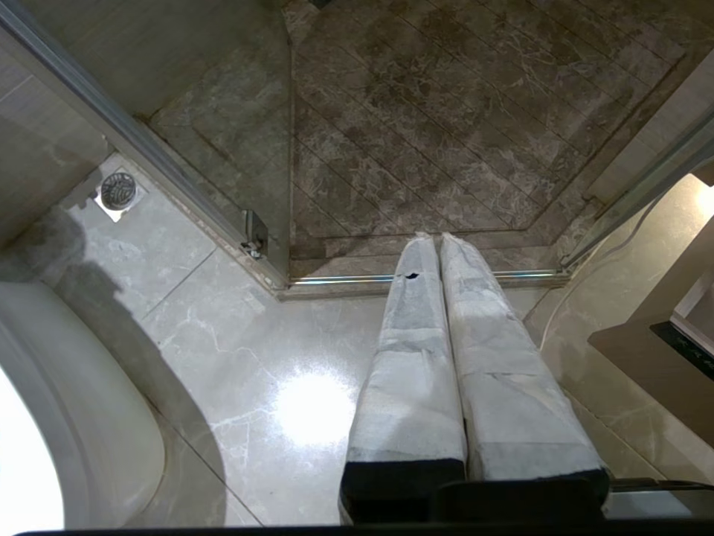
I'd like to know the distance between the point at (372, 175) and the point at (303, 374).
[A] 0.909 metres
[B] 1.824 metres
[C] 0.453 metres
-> C
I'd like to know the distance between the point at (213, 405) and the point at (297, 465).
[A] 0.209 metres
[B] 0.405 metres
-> A
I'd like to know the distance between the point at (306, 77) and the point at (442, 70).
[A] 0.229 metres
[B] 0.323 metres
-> B
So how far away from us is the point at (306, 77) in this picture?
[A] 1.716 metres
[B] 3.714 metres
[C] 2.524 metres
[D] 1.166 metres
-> D
